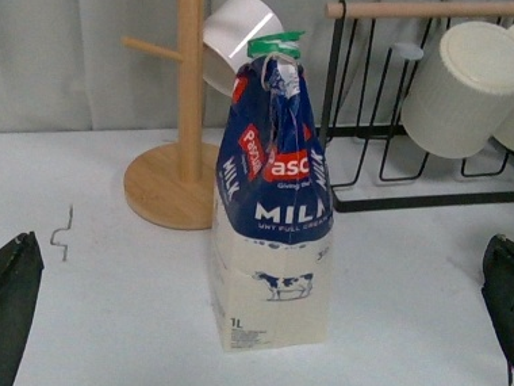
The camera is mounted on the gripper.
In the camera image, which way does the gripper travel when it goes straight from the cup over to the wooden mug tree: right or left?
(A) left
(B) right
=> A
Were the photo printed and hung upside down on a wall, which of the cup or the wooden mug tree would be seen nearer the ceiling?
(A) the wooden mug tree
(B) the cup
=> A
If the cup slid into the wooden mug tree, which way would the wooden mug tree get knocked from the camera's view, right or left?
(A) right
(B) left
=> B
Reading the image from its top edge downward, does the cup come after the wooden mug tree?
(A) no
(B) yes
=> A
